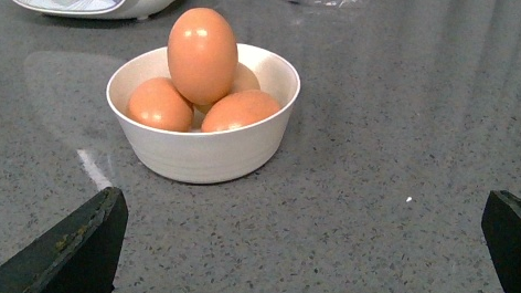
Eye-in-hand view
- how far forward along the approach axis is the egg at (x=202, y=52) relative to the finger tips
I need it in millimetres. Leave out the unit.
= 159
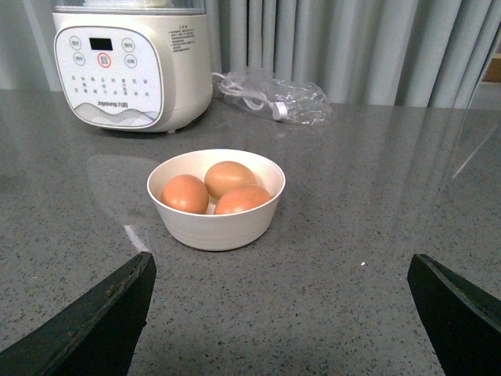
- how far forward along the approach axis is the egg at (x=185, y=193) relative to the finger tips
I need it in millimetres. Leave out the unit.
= 148
